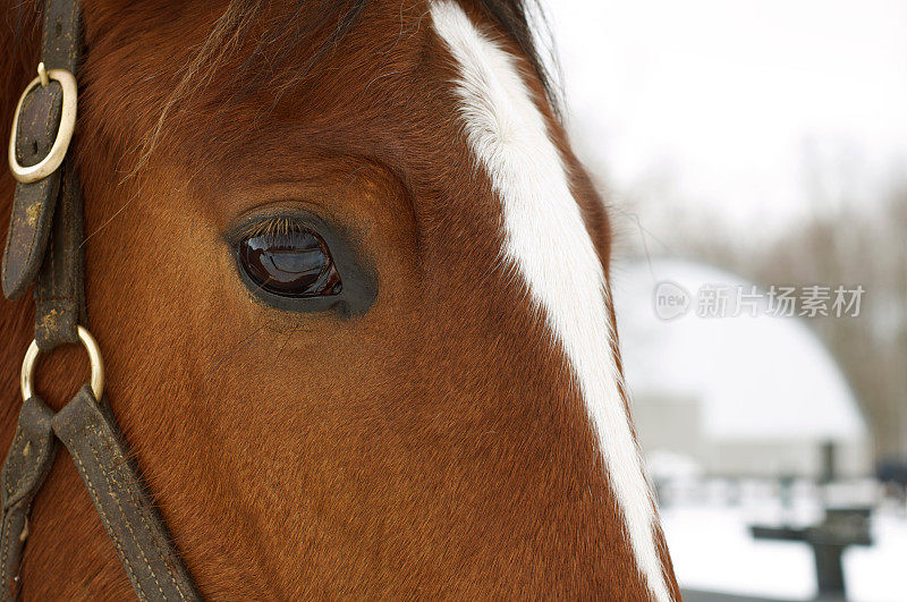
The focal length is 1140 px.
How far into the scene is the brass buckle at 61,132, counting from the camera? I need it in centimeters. 47.3 cm
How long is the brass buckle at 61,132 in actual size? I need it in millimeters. 49 mm
